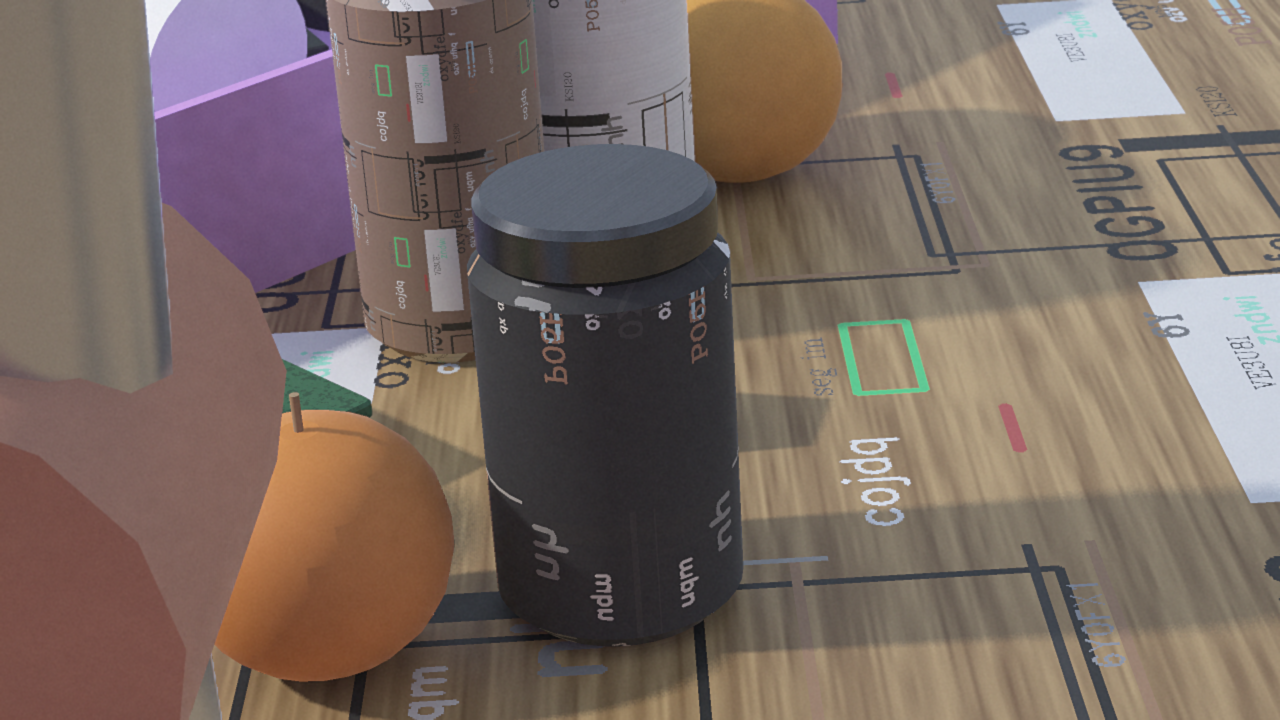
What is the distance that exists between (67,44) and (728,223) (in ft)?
1.656

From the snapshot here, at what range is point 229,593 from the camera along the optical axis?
0.451 metres

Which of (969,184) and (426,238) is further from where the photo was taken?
(969,184)

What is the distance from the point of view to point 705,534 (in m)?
0.611

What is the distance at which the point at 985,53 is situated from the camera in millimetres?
1026

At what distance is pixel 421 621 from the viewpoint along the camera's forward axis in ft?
1.977

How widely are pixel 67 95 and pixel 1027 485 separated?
0.372 meters

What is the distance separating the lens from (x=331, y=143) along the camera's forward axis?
2.781ft

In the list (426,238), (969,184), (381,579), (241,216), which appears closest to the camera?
(381,579)

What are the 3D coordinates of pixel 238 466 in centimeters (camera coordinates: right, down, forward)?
(-7.6, 2.0, 44.8)

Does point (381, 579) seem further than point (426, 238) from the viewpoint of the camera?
No

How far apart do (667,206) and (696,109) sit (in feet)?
0.965

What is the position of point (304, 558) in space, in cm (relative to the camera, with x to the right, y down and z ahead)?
(-8.2, 4.8, 57.7)

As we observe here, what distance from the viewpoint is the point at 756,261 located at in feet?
2.757

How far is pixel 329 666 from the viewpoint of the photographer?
1.946 ft

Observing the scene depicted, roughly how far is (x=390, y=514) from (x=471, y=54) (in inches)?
7.74

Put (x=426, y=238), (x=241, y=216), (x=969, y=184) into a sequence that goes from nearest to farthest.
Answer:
(x=426, y=238), (x=241, y=216), (x=969, y=184)

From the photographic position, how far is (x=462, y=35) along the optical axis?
0.727 meters

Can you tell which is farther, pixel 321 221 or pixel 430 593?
pixel 321 221

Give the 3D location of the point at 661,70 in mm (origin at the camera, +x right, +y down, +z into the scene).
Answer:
(7, -99, 810)

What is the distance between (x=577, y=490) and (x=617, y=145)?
9.2 cm

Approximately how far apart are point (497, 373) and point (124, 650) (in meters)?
0.207

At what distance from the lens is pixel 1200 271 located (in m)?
0.812
